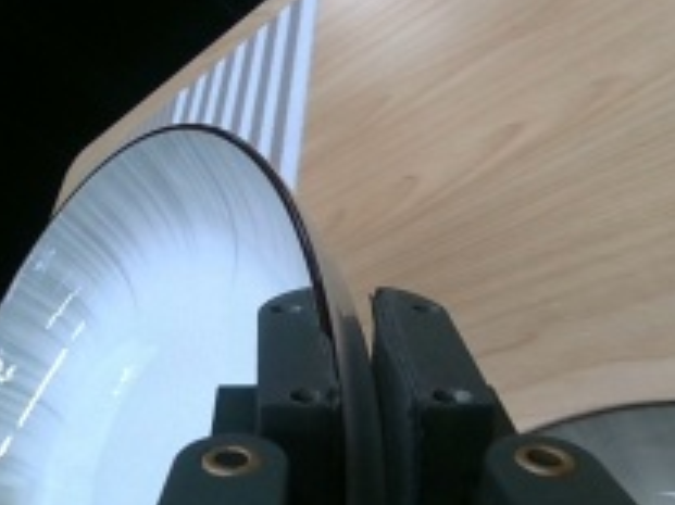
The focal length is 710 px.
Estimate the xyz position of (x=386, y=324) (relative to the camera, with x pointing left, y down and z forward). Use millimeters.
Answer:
(-6, 10, 98)

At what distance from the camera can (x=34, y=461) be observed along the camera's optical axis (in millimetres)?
196

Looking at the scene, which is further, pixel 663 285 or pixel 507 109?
pixel 507 109

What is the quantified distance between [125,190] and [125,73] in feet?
4.915

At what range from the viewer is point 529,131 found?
0.926ft

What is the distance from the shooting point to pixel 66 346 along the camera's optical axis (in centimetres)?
20.0

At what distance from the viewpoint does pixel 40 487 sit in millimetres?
192

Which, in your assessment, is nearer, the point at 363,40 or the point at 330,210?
the point at 330,210

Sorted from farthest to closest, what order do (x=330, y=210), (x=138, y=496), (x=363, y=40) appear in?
(x=363, y=40), (x=330, y=210), (x=138, y=496)

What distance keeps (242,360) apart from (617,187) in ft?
0.476

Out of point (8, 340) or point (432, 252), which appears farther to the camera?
point (432, 252)

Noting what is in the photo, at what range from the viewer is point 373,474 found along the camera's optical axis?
84mm

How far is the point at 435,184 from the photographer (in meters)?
0.305

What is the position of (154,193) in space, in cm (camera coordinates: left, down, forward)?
(4.7, -1.5, 18.0)

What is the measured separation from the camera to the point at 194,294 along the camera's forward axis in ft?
0.605

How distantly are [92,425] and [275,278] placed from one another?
7.6 centimetres

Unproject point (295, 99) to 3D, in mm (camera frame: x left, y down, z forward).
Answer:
(26, -90, 428)

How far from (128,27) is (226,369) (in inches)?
59.86

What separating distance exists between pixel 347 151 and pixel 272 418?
11.70 inches

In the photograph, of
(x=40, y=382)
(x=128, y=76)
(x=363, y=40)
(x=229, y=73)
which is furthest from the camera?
(x=128, y=76)

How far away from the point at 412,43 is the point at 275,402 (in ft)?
1.056

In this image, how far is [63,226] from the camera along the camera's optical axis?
0.630 feet

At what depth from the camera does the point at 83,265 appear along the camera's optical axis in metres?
0.195
